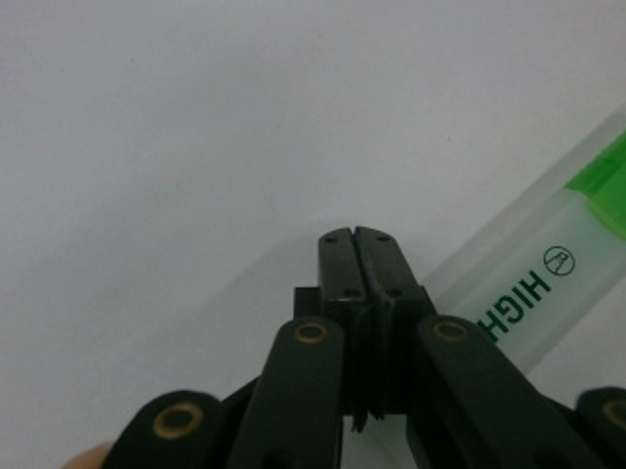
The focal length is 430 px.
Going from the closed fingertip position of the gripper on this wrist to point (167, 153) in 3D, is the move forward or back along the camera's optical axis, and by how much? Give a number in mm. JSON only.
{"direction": "forward", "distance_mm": 26}

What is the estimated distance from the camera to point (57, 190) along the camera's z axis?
0.14 m

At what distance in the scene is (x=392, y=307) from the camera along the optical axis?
0.08 metres

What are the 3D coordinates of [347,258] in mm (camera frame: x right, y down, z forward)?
(7, 5, 91)

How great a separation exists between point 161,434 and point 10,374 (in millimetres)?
96

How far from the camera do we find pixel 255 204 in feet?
0.44

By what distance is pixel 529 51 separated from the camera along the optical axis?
14.3 cm

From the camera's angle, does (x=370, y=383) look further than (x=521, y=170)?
No

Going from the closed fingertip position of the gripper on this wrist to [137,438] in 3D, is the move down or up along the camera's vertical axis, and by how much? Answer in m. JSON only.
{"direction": "down", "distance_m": 0.018}

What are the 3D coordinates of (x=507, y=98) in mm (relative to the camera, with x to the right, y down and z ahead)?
(64, -45, 139)

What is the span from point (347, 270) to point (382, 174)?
0.06 m

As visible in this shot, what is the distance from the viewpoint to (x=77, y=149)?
14.2cm

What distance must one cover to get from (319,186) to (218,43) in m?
0.07

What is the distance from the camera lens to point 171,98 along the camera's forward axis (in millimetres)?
145

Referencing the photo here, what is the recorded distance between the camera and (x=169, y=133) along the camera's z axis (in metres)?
0.14

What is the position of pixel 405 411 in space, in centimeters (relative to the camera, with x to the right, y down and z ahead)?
(1.7, 3.3, 7.8)

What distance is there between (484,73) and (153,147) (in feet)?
0.37

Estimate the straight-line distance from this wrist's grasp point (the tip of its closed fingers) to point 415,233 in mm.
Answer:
25

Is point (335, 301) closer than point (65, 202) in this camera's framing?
Yes

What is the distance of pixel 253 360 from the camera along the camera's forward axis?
0.391 ft

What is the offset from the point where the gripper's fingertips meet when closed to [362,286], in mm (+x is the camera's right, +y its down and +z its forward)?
(-2, 2, -31)

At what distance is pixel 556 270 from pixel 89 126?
0.15 m

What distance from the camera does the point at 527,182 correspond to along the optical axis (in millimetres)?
130
